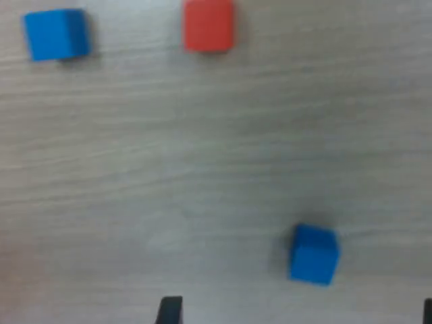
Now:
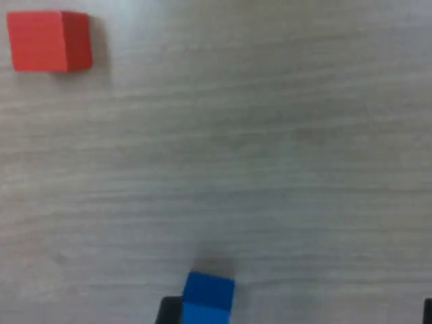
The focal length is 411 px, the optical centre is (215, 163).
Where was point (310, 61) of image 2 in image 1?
[415, 43]
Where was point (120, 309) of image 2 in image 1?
[234, 254]
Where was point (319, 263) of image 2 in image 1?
[410, 214]
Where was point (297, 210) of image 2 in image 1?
[395, 168]
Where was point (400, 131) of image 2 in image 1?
out of view
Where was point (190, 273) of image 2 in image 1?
[297, 225]
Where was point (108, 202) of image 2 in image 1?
[231, 164]
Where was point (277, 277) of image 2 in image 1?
[373, 226]
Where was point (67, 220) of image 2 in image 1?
[195, 178]
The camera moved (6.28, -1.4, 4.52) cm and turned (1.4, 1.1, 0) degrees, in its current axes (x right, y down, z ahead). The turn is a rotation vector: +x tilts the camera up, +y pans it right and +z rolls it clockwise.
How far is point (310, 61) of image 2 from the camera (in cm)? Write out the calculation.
Same point in image 1: (415, 43)
Lens distortion: small
With the camera's turn undone = (415, 43) rotated by (-1.4, -1.1, 0) degrees = (404, 55)
Parallax in x = 404 - 310 = 94 px
Pixels from centre = 404 - 215 = 189 px
Depth = (focal length · move right - pixels from centre · move ahead) / parallax = (411 · 6.28 - 189 · 4.52) / 94 = (2581.08 - 854.28) / 94 = 1726.8 / 94 = 18.4 cm
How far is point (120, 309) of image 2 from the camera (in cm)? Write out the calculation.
Same point in image 1: (234, 254)
Lens distortion: small
With the camera's turn undone = (234, 254) rotated by (-1.4, -1.1, 0) degrees = (226, 265)
Parallax in x = 226 - 120 = 106 px
Pixels from centre = 226 - 215 = 11 px
Depth = (focal length · move right - pixels from centre · move ahead) / parallax = (411 · 6.28 - 11 · 4.52) / 106 = (2581.08 - 49.72) / 106 = 2531.36 / 106 = 23.9 cm
